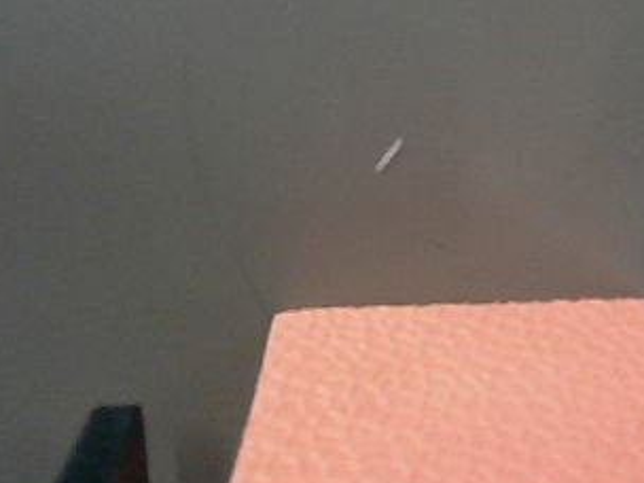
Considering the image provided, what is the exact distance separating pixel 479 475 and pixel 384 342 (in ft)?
0.123

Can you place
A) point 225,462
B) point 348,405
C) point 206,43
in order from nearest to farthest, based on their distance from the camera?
point 348,405, point 206,43, point 225,462

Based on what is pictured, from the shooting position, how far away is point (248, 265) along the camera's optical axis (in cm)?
15.7

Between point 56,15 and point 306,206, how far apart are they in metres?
0.047

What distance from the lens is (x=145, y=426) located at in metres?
0.167

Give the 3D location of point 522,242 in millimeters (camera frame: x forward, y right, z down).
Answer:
(153, 31, 0)

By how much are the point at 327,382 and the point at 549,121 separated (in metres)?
0.051

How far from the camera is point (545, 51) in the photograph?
0.469ft

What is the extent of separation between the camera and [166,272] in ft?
0.518

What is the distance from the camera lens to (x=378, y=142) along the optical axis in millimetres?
149

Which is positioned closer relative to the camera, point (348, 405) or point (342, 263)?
point (348, 405)

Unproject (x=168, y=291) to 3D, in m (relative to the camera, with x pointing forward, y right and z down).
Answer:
(0.159, -0.024, 0.008)

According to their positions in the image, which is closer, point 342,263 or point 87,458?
point 87,458

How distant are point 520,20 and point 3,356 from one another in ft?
0.322

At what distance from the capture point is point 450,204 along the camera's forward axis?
0.497 feet

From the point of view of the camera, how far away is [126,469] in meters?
0.139

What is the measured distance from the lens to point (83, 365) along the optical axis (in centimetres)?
16.4

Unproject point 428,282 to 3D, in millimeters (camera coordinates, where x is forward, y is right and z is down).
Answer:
(156, 17, 6)

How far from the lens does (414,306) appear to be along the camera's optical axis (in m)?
0.155

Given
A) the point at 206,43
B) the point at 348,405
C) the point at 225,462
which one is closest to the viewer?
the point at 348,405

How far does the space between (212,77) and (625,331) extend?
0.071 meters

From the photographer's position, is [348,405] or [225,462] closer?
[348,405]

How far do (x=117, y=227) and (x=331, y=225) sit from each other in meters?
0.034
